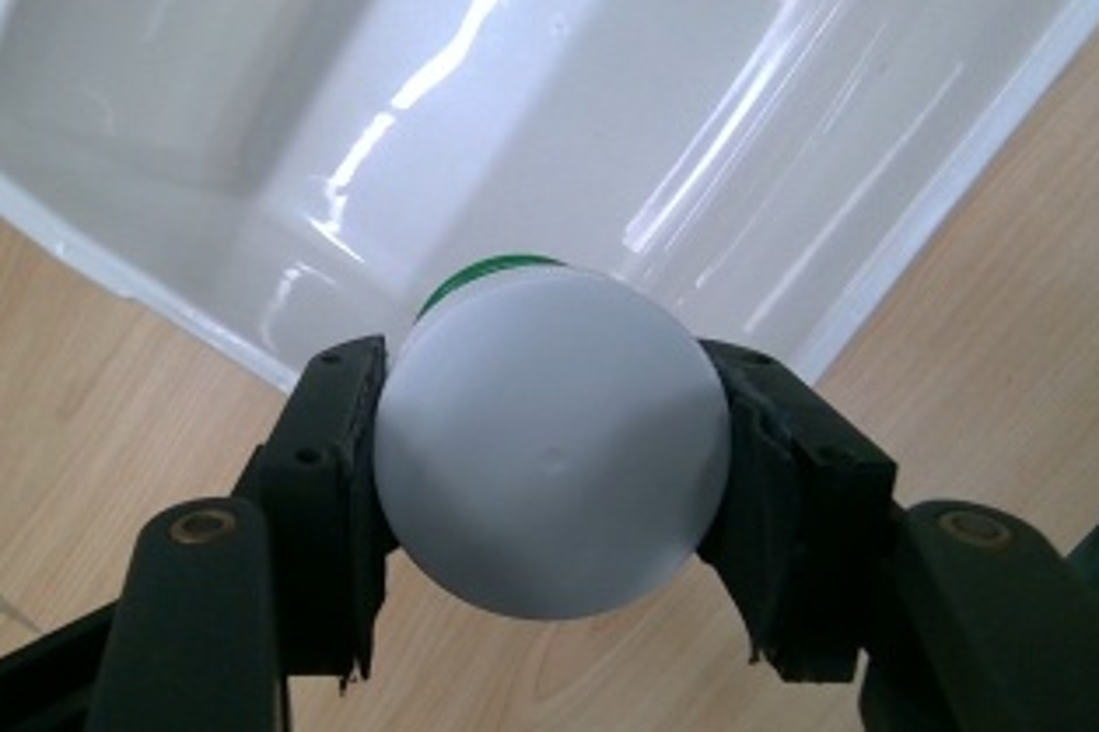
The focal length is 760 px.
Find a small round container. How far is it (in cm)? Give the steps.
Position in the image: (551, 422)
Edges: (388, 390), (720, 501)
Size in the image = √((720 − 388)² + (501 − 390)²) = 350 px
True size ≈ 4.2 cm
Depth = focal length × true size ÷ size in the image = 760 × 4.2 ÷ 350 = 9.1 cm
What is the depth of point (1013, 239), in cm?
26.0
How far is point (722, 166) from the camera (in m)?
0.261
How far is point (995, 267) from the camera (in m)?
0.262
